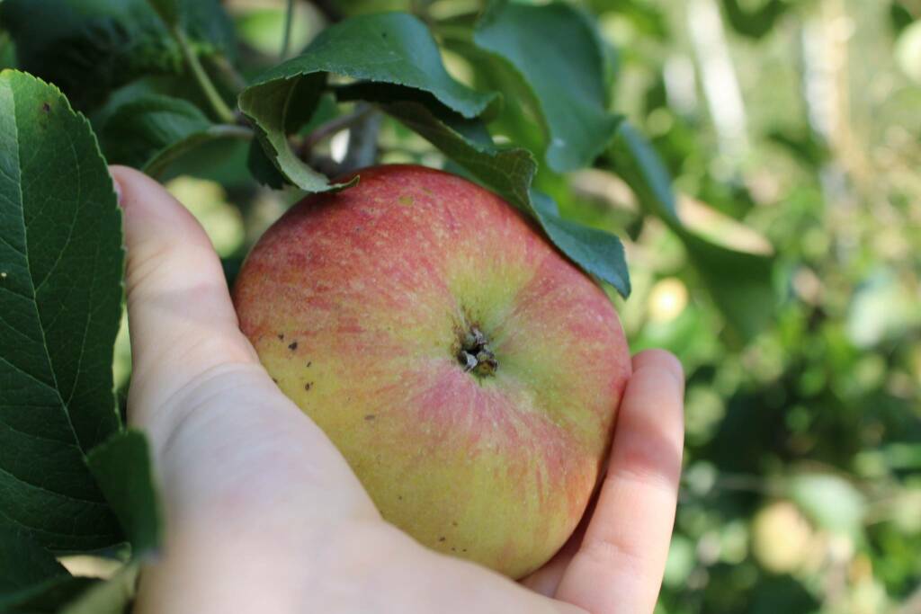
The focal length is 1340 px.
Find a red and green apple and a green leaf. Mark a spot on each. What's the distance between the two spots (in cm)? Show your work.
Red and green apple: at (443, 359), depth ≈ 24.1 cm
Green leaf: at (514, 186), depth ≈ 25.8 cm
Gap in the image plane ≈ 3.5 cm
Depth gap = 25.8 − 24.1 = 1.7 cm
Straight-line distance = √(gap in the image plane² + depth gap²) = √(3.5² + 1.7²) = 3.9 cm
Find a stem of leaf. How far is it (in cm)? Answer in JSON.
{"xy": [202, 77], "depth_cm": 28.9}
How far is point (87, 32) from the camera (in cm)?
29.4
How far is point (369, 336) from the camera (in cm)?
23.5
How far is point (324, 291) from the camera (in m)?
0.238
